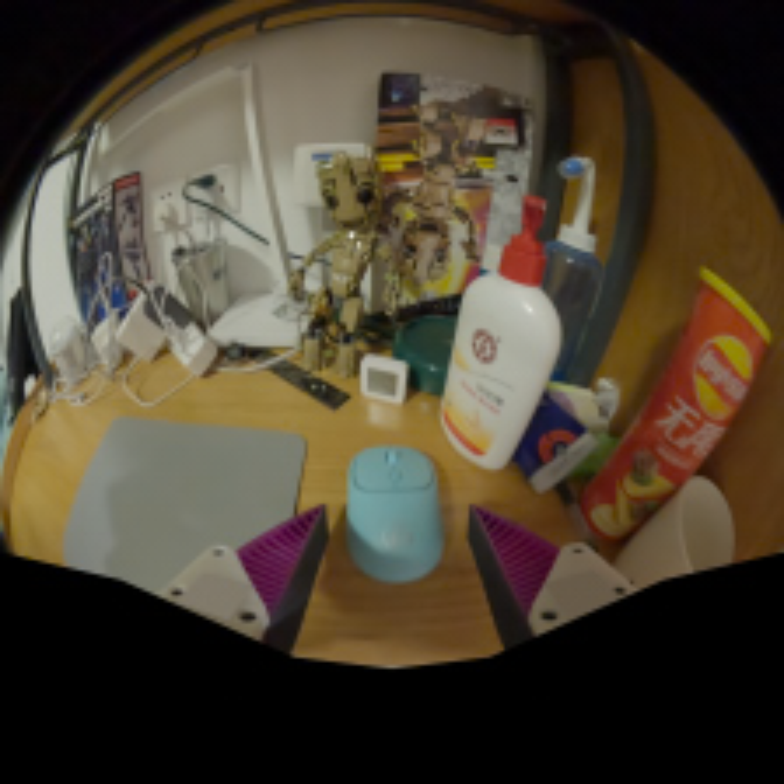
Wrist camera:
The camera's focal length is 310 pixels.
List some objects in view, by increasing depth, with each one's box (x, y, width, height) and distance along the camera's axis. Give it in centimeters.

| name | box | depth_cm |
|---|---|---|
| white lotion pump bottle | [441, 196, 119, 273] | 17.6 |
| light blue computer mouse | [346, 444, 98, 140] | 18.4 |
| blue toothpaste tube | [511, 392, 87, 102] | 23.3 |
| blue oral irrigator | [542, 158, 60, 224] | 23.8 |
| gold Groot figurine | [290, 154, 98, 214] | 25.5 |
| white power adapter | [116, 294, 52, 66] | 30.4 |
| green bowl | [392, 315, 66, 81] | 32.3 |

